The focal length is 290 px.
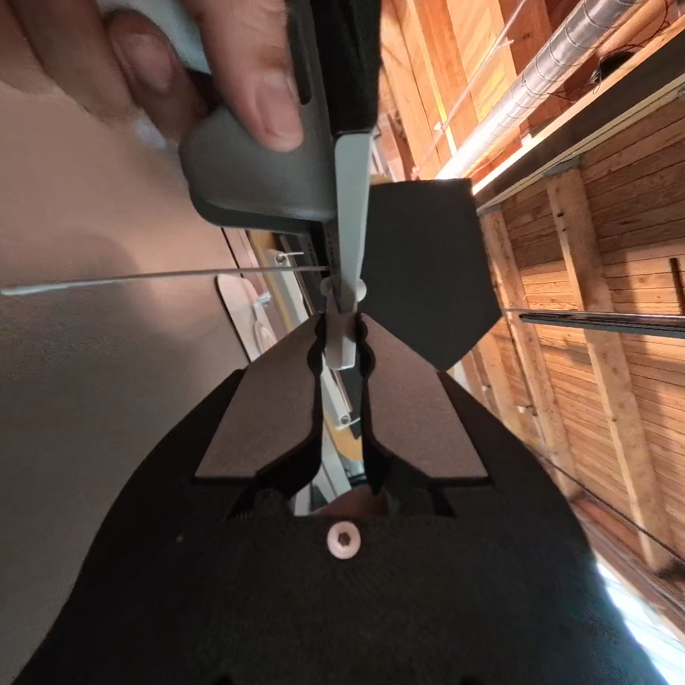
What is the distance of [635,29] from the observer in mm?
1819

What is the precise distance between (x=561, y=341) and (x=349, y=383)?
14.521 feet

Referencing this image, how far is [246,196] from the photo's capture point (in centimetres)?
9.3

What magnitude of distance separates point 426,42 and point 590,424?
529.3 centimetres

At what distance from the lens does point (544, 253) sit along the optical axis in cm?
345.3

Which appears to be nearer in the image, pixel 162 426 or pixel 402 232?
pixel 162 426

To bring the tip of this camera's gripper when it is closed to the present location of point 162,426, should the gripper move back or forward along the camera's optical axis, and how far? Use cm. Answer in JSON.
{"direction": "forward", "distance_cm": 2.7}

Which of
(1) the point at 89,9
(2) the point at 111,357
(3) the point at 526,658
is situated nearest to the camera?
(3) the point at 526,658

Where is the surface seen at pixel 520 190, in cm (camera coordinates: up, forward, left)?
(176.3, 333.7, -206.9)

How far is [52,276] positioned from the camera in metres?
0.145

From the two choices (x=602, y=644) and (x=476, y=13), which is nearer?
(x=602, y=644)

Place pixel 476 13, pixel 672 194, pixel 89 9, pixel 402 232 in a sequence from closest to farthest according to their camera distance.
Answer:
pixel 89 9 < pixel 402 232 < pixel 672 194 < pixel 476 13

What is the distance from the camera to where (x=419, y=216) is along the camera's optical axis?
0.436 m

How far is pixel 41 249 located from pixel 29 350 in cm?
5.8

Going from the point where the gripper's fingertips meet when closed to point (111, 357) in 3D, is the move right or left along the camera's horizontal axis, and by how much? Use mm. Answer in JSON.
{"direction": "left", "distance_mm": 129}

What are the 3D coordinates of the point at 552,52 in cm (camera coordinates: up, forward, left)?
(176.5, 174.8, -127.7)

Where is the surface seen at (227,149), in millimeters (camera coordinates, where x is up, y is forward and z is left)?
(59, 88, 35)

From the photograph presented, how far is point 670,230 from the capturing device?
7.160ft

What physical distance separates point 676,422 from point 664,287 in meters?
1.322

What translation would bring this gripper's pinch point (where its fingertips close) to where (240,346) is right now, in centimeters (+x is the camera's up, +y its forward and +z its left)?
(-1.9, 20.2, 12.6)

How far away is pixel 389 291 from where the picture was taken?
0.394 metres

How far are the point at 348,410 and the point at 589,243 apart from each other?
3.542 metres

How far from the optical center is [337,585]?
0.044m

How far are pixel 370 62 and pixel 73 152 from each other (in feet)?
0.728

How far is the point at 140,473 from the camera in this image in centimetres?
6.4

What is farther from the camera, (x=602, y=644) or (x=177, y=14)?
(x=177, y=14)

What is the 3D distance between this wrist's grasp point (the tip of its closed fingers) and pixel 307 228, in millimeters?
46
